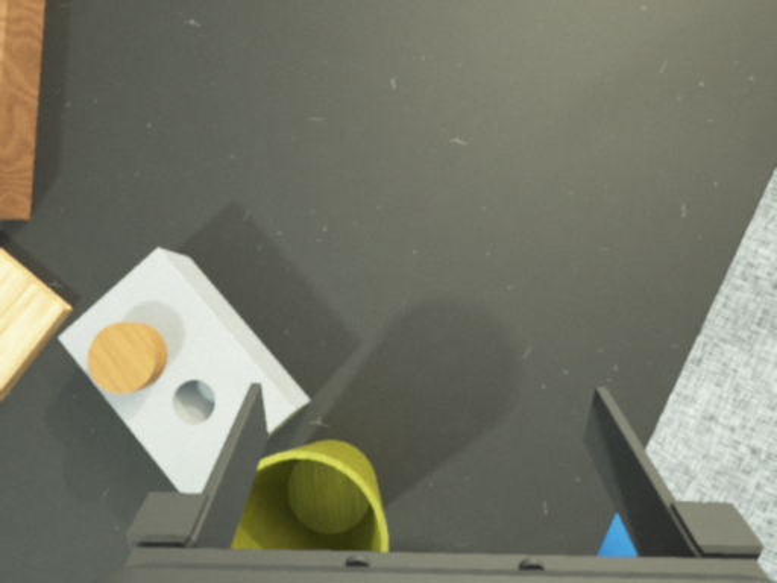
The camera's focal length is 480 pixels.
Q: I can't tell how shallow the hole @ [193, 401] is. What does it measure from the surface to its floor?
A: approx. 1.1 centimetres
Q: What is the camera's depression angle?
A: approx. 84 degrees
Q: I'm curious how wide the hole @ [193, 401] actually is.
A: approx. 2.5 centimetres
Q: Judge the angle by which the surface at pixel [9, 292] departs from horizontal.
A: approx. 0 degrees
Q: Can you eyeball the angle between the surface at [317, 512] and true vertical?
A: approx. 90 degrees
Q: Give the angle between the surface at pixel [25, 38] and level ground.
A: approx. 90 degrees
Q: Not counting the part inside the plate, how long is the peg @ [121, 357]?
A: approx. 1.2 centimetres
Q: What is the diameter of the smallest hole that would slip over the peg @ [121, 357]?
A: approx. 3.8 centimetres
